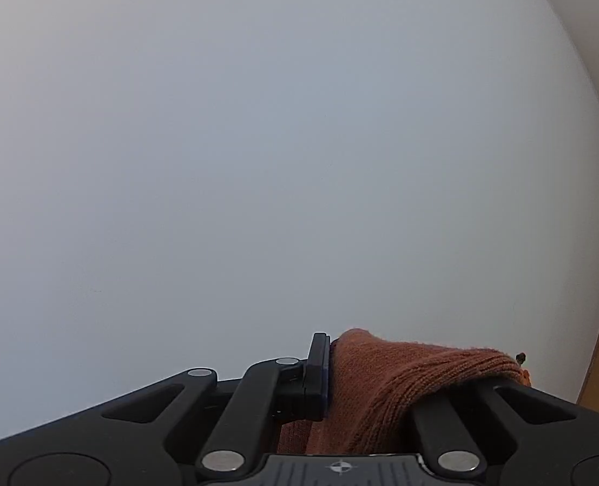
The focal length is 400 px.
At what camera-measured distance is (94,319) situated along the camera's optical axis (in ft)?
1.218

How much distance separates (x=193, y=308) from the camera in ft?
1.429

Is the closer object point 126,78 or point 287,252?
point 126,78

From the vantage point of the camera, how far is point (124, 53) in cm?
35.4

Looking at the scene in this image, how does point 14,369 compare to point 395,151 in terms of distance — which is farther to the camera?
point 395,151

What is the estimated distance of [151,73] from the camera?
374 millimetres

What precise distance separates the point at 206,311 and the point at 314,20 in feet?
1.272

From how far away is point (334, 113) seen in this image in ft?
1.669

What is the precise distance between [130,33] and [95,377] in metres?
0.359

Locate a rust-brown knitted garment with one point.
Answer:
(392,379)

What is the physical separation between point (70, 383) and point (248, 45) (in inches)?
16.61

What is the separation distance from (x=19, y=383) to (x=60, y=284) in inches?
4.65

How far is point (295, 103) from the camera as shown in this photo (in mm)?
476

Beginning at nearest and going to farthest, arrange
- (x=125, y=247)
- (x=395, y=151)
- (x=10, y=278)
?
(x=10, y=278) → (x=125, y=247) → (x=395, y=151)

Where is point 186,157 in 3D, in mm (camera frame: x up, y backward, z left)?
(90, -412, 121)

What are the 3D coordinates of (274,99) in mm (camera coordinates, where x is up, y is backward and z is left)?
(170, -459, 32)

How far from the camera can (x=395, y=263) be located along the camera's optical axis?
605mm

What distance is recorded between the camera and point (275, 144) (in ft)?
1.538
